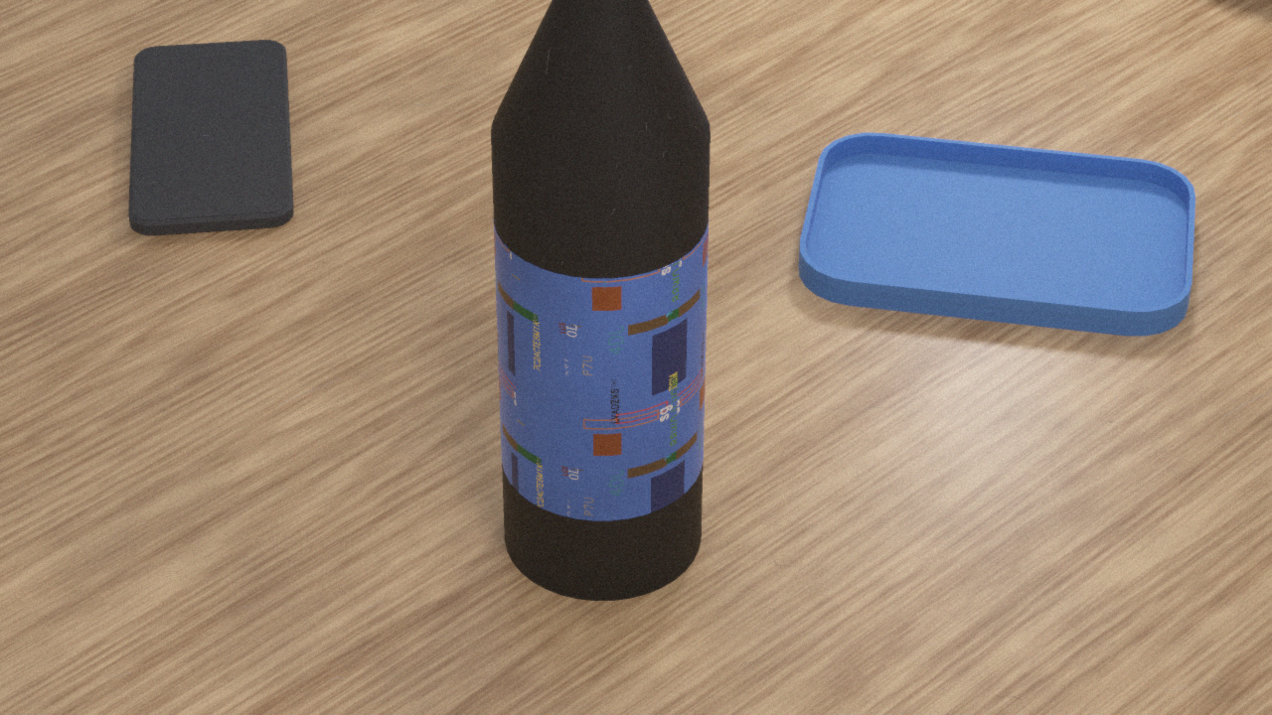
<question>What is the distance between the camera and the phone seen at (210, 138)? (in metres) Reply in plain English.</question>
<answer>The scene depth at the phone seen at (210, 138) is 1.30 meters.</answer>
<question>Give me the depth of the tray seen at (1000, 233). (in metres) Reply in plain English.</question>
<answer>Relative to the camera, the tray seen at (1000, 233) sits at a depth of 1.25 meters.</answer>
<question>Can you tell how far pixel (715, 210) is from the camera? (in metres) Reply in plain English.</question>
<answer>Judging by eye, pixel (715, 210) is 1.27 meters from the camera.</answer>
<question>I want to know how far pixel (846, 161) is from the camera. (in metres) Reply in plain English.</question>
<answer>Measured from the camera, pixel (846, 161) is 1.30 meters away.</answer>
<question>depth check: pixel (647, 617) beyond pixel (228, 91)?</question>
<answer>no</answer>
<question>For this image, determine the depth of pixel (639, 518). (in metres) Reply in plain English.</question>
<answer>The scene depth at pixel (639, 518) is 1.05 meters.</answer>
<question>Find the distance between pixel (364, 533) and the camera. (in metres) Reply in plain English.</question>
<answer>The distance between the lens and pixel (364, 533) is 1.10 meters.</answer>
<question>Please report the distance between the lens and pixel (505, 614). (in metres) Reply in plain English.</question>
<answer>Pixel (505, 614) lies at roughly 1.06 meters from the camera.</answer>
